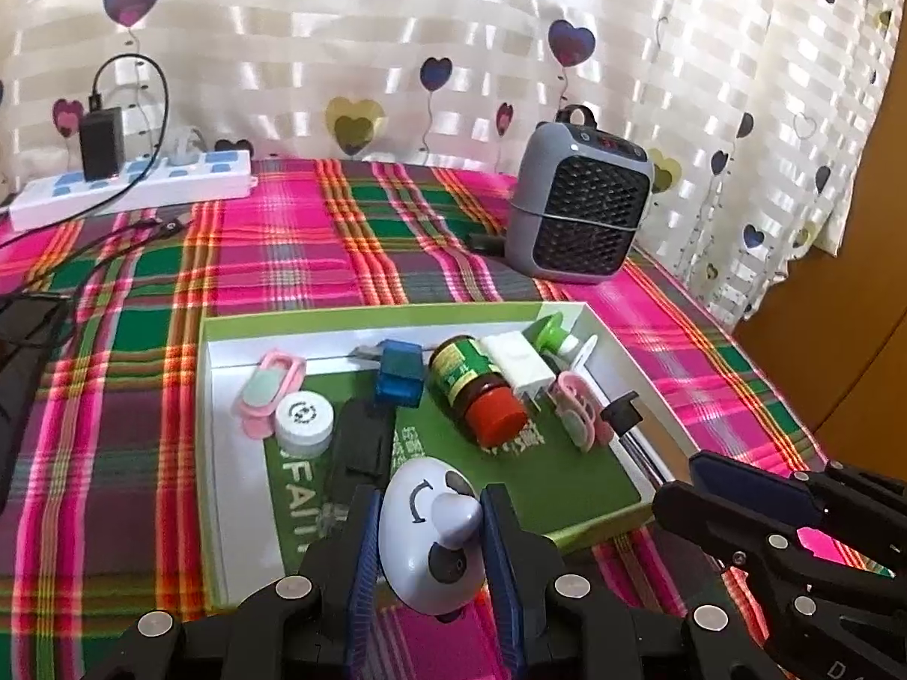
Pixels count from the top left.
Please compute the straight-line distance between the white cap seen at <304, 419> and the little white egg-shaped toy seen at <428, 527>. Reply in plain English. roughly 10.8 centimeters
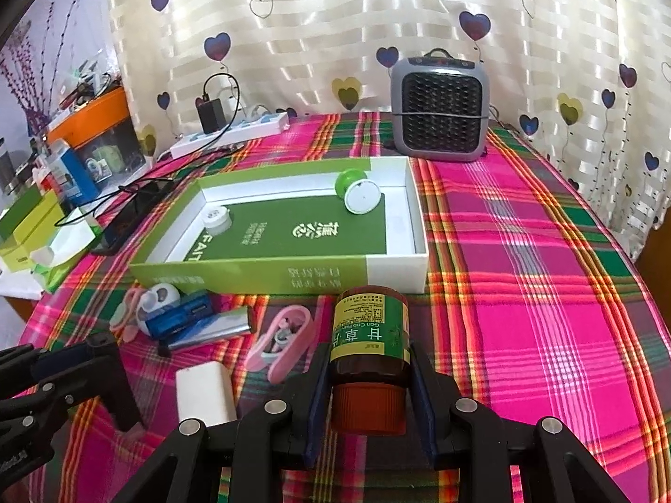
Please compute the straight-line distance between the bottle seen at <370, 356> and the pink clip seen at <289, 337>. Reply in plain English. roughly 8.0 centimeters
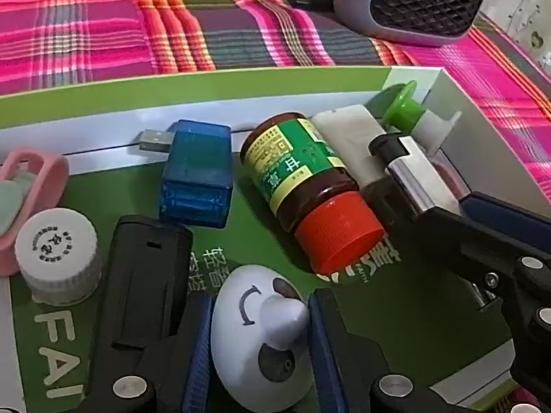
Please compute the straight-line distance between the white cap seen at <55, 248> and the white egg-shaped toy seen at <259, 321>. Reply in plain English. roughly 6.4 centimeters
